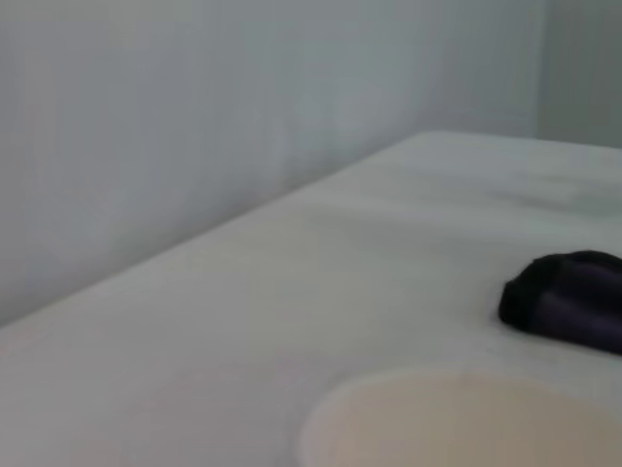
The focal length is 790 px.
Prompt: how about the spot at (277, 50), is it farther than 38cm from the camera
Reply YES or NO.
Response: YES

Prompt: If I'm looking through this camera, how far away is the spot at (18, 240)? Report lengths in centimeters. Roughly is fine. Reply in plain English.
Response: The camera sees the spot at (18, 240) at a depth of 46cm.

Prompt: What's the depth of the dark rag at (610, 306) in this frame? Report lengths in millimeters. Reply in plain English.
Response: The dark rag at (610, 306) has a depth from the camera of 428mm.

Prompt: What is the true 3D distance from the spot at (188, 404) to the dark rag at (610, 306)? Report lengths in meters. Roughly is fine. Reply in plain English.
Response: The estimated distance from the dark rag at (610, 306) to the spot at (188, 404) is 0.22m.

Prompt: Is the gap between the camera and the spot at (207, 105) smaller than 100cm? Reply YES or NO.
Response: YES

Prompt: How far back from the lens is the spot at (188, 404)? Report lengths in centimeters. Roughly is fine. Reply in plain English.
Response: The spot at (188, 404) lies at roughly 37cm from the camera.

